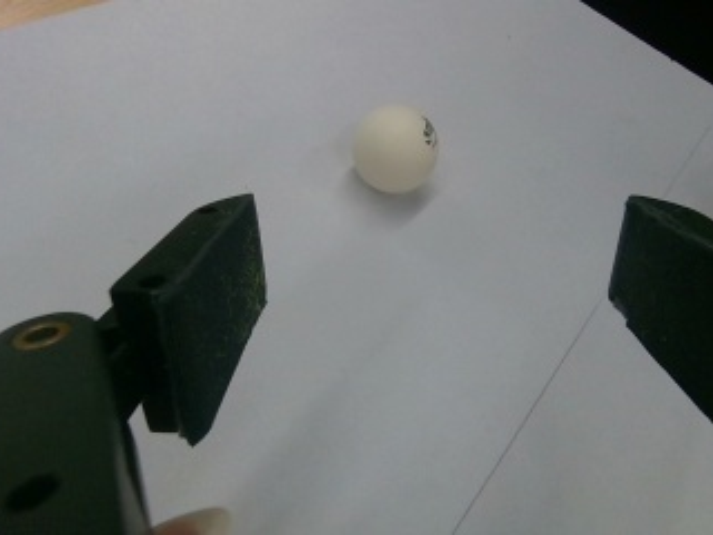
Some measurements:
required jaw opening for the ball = 3.7 centimetres
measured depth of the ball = 20.7 centimetres
